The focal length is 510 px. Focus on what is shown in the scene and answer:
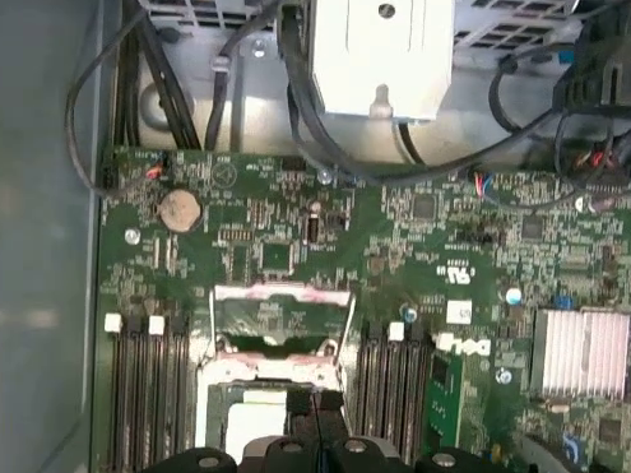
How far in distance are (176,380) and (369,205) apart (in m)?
0.131

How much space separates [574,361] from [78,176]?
0.850 ft

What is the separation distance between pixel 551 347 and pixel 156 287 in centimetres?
20.2

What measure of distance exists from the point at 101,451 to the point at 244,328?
0.315 ft

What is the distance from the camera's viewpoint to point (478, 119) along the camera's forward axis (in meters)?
0.275

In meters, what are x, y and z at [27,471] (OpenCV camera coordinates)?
(-0.109, 0.089, 0.187)

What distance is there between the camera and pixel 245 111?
262 millimetres

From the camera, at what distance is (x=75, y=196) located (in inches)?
8.56

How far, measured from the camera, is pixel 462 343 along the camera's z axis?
270 mm

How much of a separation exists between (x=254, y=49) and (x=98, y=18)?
7.6cm

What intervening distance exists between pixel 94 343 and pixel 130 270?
42 mm

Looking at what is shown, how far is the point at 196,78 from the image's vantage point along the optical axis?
26.1cm

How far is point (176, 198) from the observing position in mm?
242

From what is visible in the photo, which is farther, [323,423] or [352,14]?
[352,14]

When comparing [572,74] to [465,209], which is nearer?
[572,74]

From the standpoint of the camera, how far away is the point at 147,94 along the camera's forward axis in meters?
0.257

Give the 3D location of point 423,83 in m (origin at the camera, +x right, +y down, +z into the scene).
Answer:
(0.037, -0.053, 0.174)

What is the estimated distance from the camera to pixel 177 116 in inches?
10.01

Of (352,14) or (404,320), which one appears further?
(404,320)

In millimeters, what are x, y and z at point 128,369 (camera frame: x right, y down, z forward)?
(-94, 66, 251)

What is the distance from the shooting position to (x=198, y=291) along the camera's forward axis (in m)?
0.253

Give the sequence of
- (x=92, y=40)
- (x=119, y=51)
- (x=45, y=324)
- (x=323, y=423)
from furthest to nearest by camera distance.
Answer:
1. (x=119, y=51)
2. (x=92, y=40)
3. (x=45, y=324)
4. (x=323, y=423)

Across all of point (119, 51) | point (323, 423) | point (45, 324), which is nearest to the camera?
point (323, 423)
